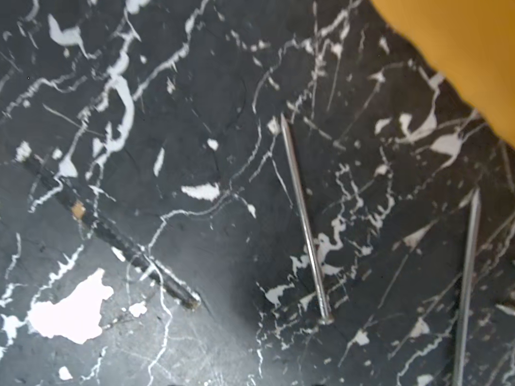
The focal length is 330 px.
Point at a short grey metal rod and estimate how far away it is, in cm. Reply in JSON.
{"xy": [284, 123], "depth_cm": 12.5}
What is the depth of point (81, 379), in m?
0.142
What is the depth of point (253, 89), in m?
0.127
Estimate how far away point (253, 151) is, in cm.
12.9
